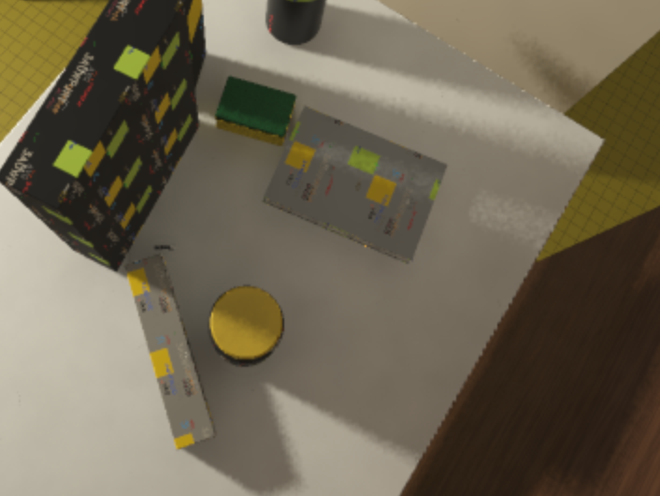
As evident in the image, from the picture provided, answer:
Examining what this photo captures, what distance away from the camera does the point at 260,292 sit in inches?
28.45

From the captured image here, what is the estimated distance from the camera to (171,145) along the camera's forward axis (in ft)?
2.524

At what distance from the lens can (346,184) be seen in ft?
2.779

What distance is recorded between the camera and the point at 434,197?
85.8cm

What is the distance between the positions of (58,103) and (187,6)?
0.205m

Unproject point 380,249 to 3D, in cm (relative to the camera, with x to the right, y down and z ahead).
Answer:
(5.8, 0.1, 85.2)

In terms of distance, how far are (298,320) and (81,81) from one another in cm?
38.5

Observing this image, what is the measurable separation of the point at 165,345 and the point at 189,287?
84 mm

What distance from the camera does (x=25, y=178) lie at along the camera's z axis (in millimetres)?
533

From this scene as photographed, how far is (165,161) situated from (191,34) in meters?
0.143

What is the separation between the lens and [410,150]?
0.866 metres

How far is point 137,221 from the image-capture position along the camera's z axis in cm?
79.0

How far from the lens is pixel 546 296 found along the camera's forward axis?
1.219 metres

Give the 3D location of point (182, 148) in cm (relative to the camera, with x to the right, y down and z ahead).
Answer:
(-17.5, -11.7, 82.9)

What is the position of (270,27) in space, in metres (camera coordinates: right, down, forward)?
(-0.075, -0.278, 0.877)

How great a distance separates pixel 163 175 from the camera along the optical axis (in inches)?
31.58
